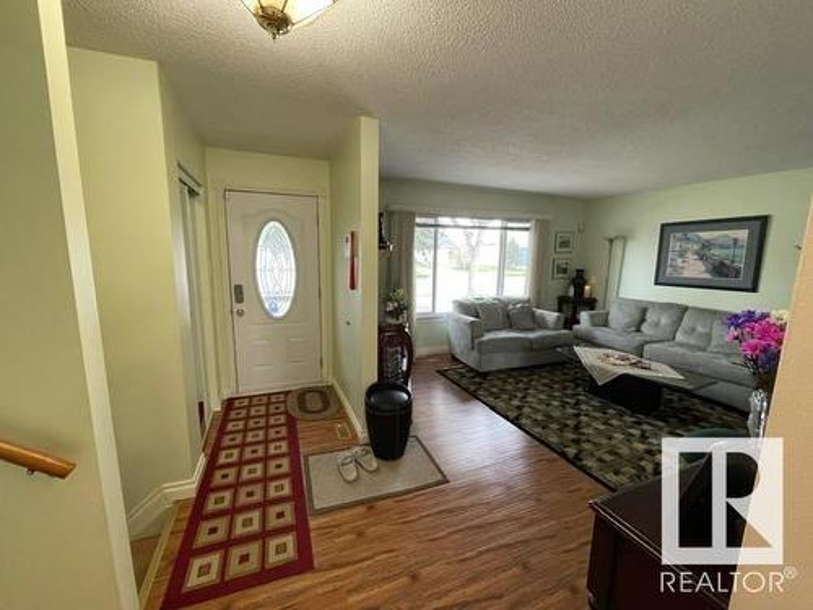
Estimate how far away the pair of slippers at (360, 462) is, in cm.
240.0
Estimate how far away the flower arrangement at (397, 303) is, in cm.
346.5
